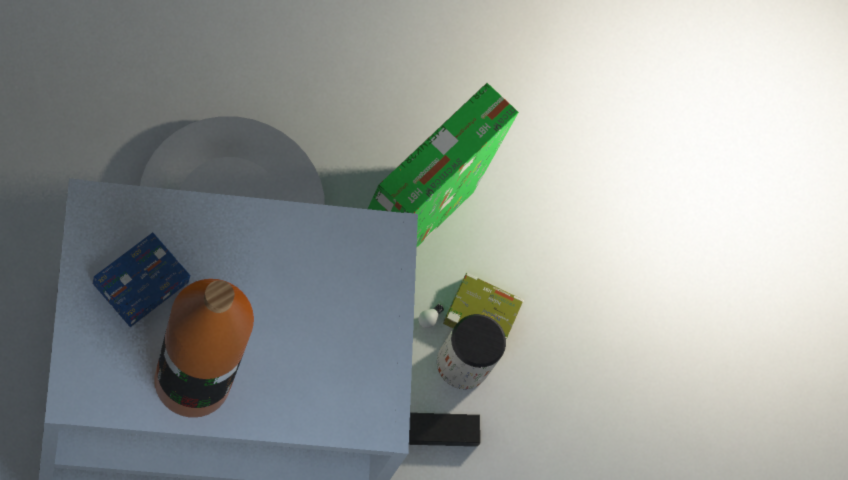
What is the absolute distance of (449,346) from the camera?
296.1 cm

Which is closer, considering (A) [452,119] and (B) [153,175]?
(A) [452,119]

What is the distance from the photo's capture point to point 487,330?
9.707 ft

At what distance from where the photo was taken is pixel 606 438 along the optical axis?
3.06 meters

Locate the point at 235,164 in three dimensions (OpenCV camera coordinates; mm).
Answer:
(-260, -104, 3088)

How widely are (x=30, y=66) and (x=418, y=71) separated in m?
0.55

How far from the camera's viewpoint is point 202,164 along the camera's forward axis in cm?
307.9

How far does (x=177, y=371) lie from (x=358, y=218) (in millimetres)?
360

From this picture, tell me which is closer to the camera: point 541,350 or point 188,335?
point 188,335

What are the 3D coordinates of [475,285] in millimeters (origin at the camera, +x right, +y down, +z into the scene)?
(70, 62, 3067)

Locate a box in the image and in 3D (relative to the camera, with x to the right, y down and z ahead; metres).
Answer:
[141, 279], at (-0.325, 0.045, 2.579)

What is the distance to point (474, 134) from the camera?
9.373 feet

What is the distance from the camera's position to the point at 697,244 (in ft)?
10.44

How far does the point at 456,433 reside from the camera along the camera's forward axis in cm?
299.7

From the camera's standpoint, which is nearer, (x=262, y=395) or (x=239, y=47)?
(x=262, y=395)

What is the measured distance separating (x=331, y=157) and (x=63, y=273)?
622mm

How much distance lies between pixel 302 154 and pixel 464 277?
281 millimetres

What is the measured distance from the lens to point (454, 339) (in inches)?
116.00
